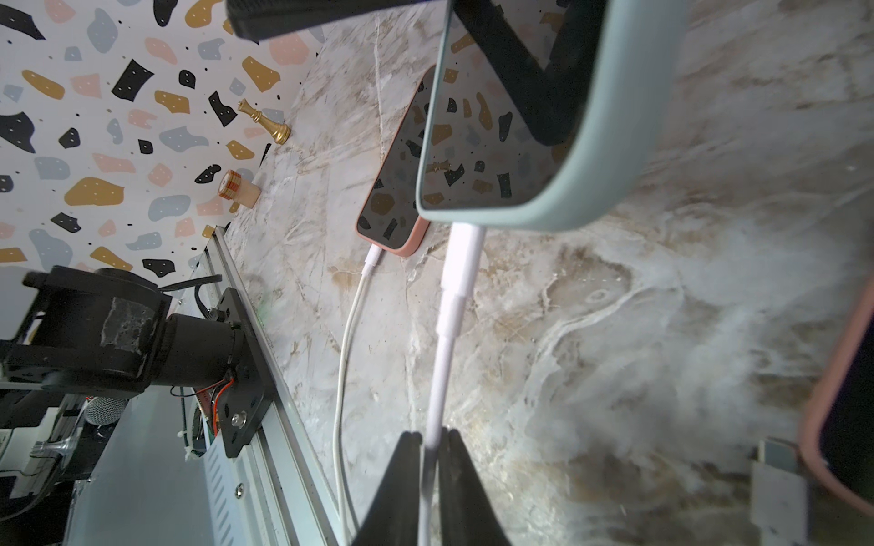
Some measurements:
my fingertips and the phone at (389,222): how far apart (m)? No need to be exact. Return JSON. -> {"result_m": 0.16}
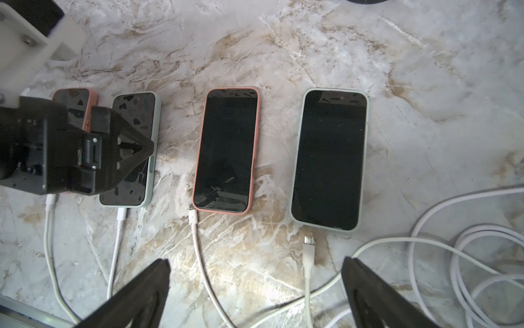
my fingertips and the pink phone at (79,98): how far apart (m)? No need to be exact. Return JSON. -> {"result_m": 0.36}
